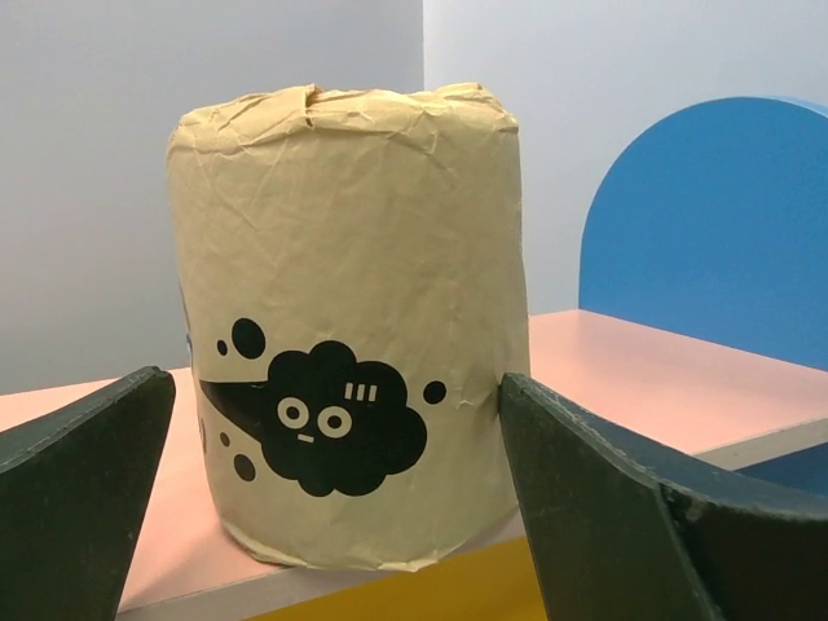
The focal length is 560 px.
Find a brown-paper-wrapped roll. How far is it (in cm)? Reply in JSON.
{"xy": [344, 193], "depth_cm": 11.3}
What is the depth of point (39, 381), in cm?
47.7
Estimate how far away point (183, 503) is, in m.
0.180
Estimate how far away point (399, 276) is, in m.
0.118
